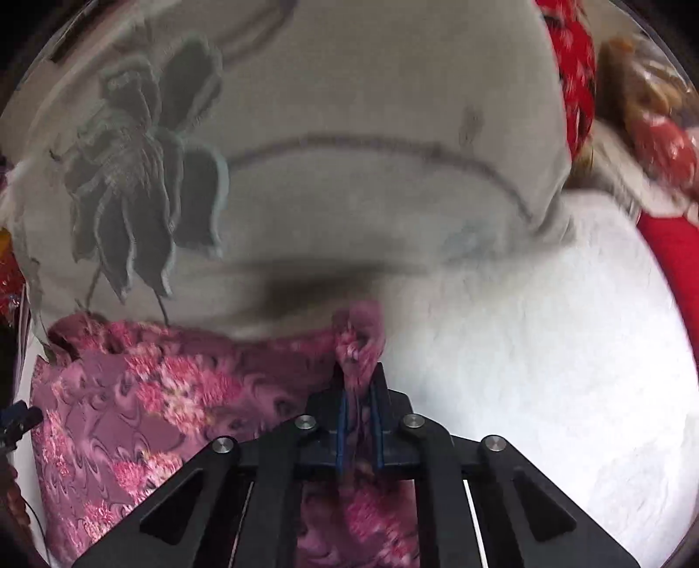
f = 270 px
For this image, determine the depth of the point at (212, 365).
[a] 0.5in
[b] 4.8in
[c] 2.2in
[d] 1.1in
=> b
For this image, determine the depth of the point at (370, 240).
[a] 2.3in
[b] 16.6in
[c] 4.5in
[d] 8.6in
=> c
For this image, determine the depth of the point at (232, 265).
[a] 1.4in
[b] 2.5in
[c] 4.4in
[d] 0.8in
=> c
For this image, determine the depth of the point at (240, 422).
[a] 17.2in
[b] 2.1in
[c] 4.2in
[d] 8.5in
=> c
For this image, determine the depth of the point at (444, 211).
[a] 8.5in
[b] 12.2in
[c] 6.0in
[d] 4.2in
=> d
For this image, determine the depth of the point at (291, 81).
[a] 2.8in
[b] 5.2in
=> a
